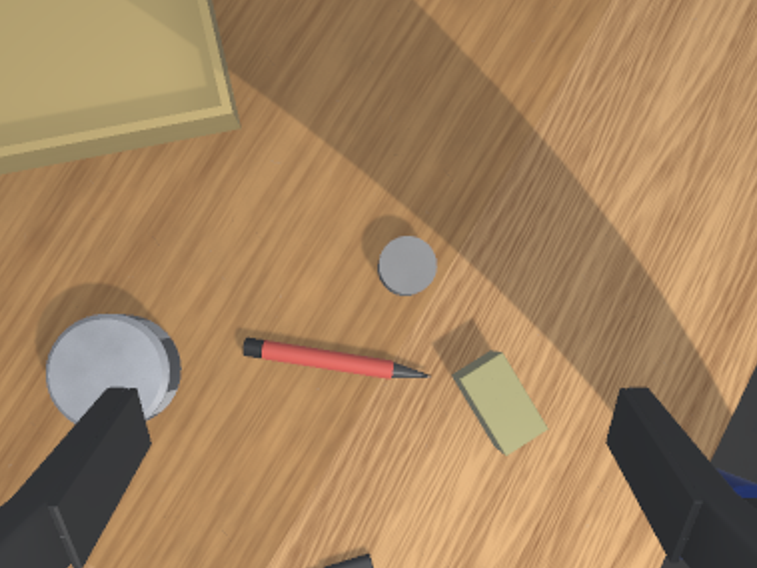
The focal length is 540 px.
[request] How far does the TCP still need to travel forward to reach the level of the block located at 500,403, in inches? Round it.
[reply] around 9in
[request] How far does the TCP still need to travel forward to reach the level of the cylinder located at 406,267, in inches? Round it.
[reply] around 11in
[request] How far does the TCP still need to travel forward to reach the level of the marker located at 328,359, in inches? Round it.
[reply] around 10in
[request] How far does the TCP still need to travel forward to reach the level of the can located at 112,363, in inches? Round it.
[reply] around 9in
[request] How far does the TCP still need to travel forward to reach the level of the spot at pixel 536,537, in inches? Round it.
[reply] around 8in
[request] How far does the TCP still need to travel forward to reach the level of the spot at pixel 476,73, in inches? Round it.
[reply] around 15in
